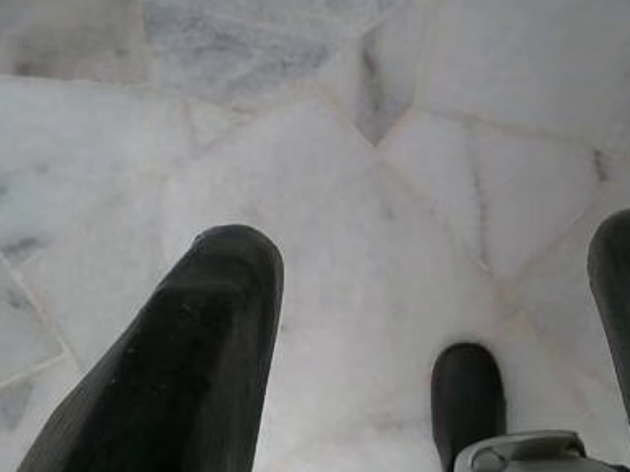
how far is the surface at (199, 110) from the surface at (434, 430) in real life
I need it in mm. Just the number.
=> 391
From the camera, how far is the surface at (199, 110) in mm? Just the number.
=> 684
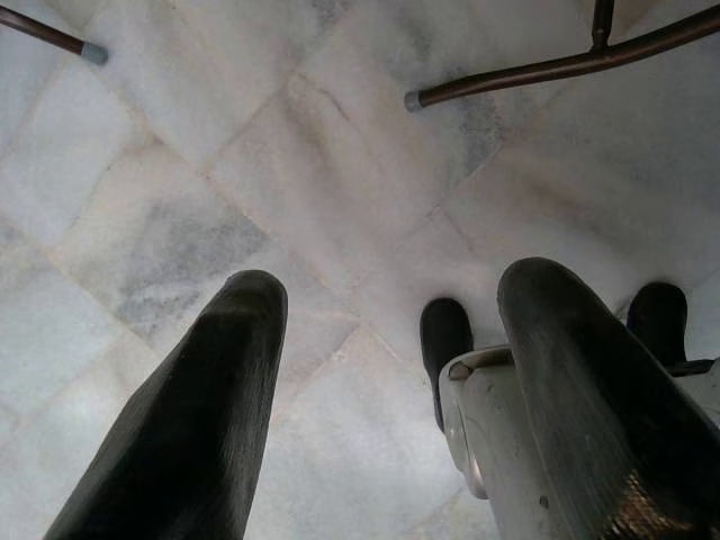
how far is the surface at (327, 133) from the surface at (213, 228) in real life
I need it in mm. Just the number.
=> 211
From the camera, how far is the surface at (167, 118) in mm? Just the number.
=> 645
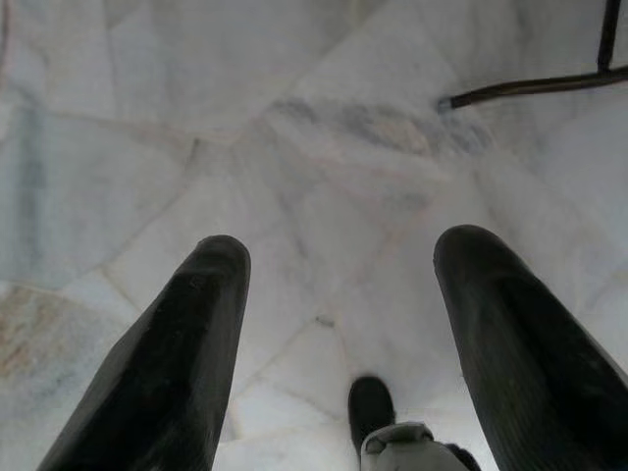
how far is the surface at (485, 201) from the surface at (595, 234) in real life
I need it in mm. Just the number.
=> 188
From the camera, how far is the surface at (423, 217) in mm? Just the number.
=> 658
